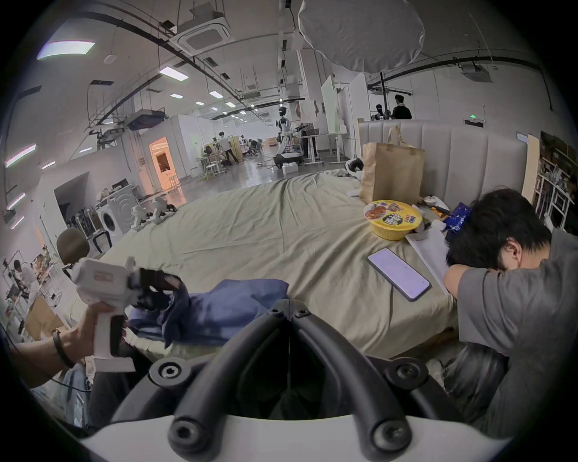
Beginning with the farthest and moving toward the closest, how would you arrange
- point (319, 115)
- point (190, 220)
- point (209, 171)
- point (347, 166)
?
1. point (209, 171)
2. point (319, 115)
3. point (347, 166)
4. point (190, 220)

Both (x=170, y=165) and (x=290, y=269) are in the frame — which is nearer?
(x=290, y=269)

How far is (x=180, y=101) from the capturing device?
4982mm

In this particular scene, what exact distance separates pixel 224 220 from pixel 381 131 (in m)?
0.982

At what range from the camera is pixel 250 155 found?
6.558 m

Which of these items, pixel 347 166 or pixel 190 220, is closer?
pixel 190 220

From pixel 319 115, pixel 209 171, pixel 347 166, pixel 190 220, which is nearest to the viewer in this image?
pixel 190 220

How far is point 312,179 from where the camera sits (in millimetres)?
1082

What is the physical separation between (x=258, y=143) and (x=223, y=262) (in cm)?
711.5

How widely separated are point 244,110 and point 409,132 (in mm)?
7493

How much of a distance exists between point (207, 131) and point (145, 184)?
3.559 meters

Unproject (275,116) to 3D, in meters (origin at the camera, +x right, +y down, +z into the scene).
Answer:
(-0.580, -4.829, 6.132)

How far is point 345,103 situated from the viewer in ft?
9.906

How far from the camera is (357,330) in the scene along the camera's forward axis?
254 millimetres

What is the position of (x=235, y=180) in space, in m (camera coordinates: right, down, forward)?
(-1.402, -1.338, 4.194)

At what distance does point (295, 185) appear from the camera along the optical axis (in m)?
1.013

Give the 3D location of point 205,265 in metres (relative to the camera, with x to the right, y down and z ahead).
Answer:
(-0.258, 0.104, 0.484)

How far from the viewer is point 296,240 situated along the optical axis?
523mm

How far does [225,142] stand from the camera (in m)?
6.054

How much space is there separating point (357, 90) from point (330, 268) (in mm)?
3258

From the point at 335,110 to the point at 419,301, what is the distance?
4313 mm

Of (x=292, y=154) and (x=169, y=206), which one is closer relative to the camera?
(x=169, y=206)

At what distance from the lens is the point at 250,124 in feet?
20.410
